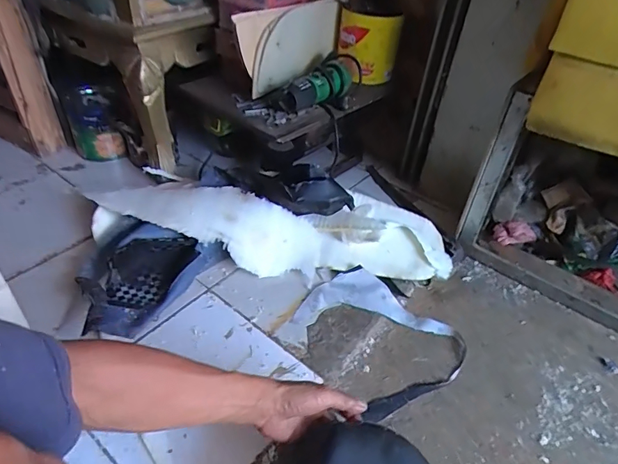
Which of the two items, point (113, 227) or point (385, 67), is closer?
point (113, 227)

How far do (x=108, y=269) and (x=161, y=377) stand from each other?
1.336 feet

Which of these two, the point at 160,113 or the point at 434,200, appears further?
the point at 434,200

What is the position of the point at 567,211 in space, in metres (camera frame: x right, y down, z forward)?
(0.566, -0.045, 0.928)

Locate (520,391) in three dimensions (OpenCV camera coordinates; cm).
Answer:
(36.6, 27.6, 73.3)

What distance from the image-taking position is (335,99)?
99.2 centimetres

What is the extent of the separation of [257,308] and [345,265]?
209mm

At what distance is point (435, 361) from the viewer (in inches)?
30.31

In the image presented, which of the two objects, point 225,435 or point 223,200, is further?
point 223,200

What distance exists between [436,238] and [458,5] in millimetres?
514

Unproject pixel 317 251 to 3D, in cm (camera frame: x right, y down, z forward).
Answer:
(1.9, 4.1, 90.3)

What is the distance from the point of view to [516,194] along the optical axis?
36.29 inches

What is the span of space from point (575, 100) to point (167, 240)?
0.755 m

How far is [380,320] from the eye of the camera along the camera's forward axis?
0.819 metres

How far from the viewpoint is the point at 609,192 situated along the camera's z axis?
86.9 centimetres

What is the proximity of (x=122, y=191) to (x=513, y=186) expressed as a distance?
84.4cm

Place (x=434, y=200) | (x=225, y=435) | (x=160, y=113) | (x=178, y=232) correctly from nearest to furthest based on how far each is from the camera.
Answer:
(x=225, y=435) → (x=178, y=232) → (x=160, y=113) → (x=434, y=200)

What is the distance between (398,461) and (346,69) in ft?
2.636

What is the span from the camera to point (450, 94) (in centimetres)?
101.1

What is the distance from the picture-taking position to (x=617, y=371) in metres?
0.777

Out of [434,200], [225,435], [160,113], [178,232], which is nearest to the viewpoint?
[225,435]

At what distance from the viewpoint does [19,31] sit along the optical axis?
844 mm

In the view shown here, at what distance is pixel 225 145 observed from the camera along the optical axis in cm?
108.9
